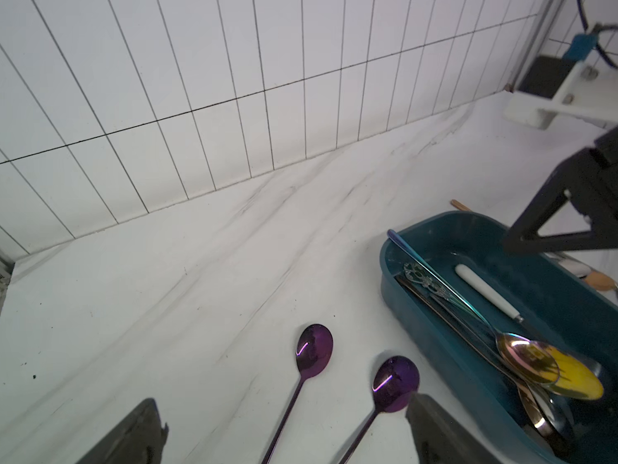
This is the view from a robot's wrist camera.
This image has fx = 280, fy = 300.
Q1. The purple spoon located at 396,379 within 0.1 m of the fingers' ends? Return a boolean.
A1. false

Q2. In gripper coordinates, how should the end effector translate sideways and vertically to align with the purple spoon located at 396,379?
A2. 0.116 m to the right, then 0.140 m down

